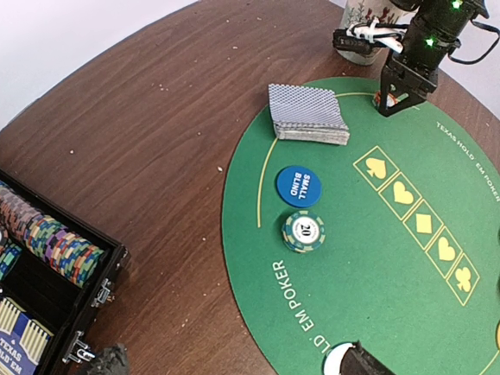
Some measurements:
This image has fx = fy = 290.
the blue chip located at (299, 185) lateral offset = 0.066 metres to the right
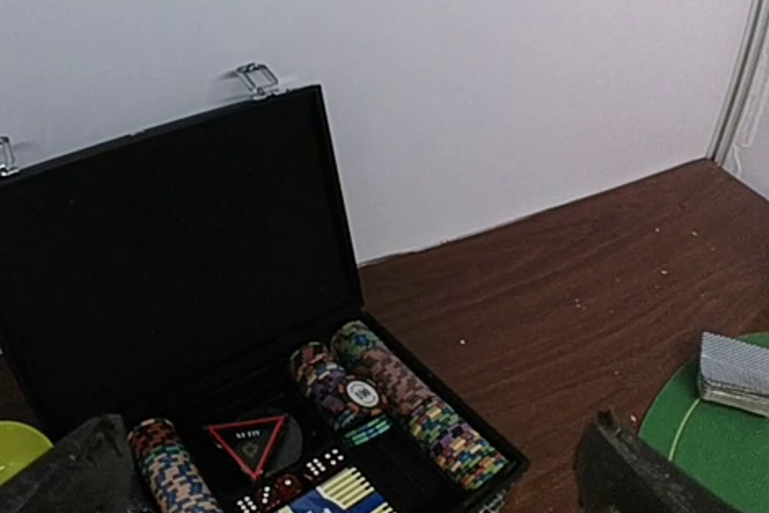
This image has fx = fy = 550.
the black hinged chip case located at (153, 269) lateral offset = 0.148 metres to the left
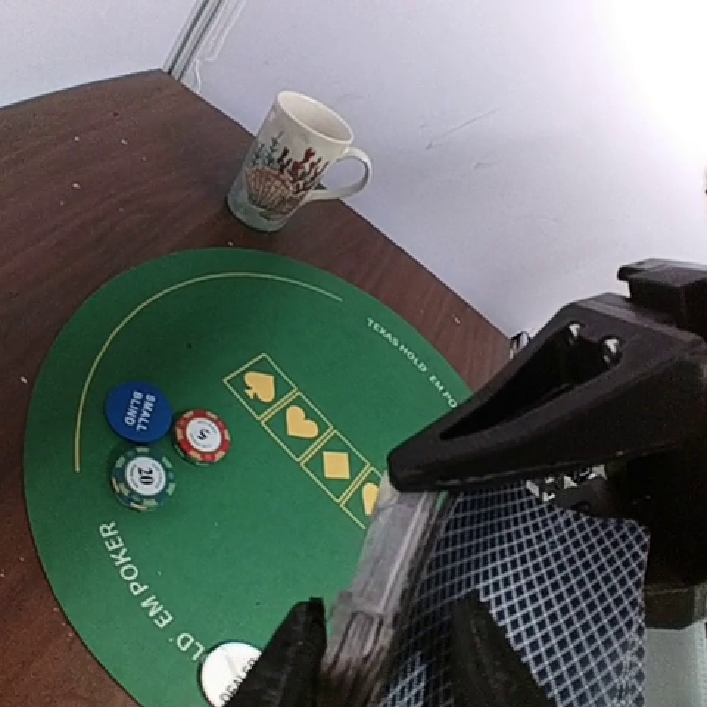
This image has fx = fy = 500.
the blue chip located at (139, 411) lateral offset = 0.173 metres to the left
